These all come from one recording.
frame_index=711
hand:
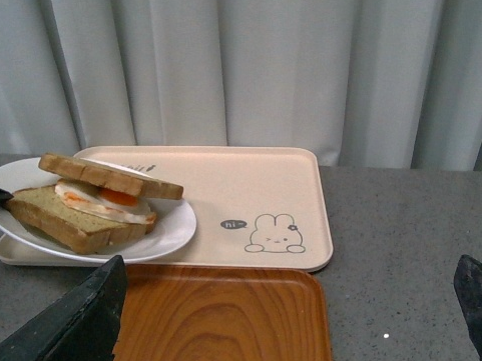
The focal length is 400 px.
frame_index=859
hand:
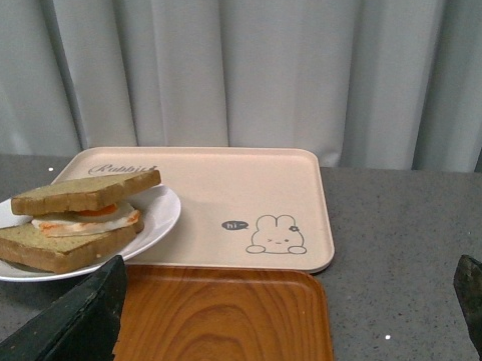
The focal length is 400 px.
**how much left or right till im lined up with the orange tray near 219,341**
left: 4 cm

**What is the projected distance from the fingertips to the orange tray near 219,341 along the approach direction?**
approx. 15 cm

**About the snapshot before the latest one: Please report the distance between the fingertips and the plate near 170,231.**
approx. 39 cm

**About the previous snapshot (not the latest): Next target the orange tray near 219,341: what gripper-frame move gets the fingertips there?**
left: 4 cm / down: 23 cm / forward: 15 cm

